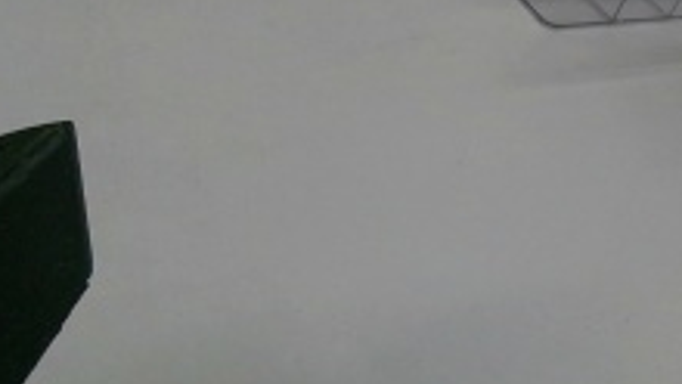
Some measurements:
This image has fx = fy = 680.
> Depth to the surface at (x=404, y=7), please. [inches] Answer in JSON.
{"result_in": 12.7}
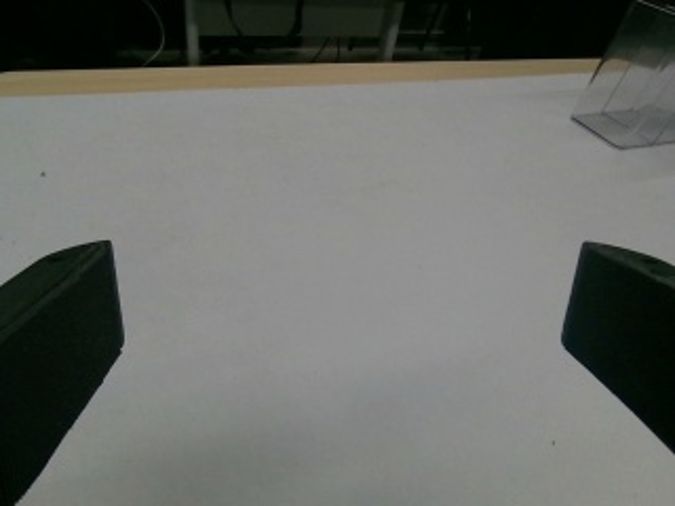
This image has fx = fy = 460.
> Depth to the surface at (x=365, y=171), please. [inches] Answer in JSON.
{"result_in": 12.5}
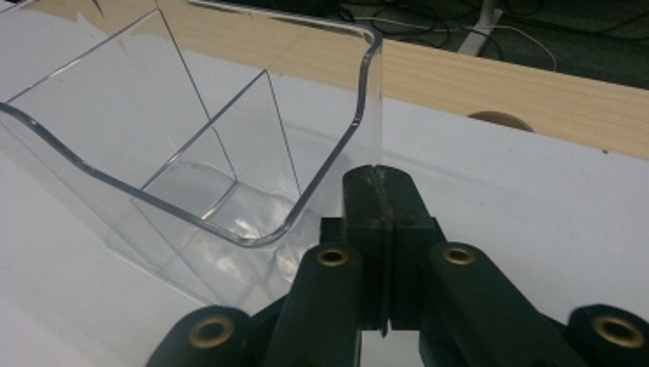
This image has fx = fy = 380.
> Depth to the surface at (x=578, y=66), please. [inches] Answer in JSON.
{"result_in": 48.6}
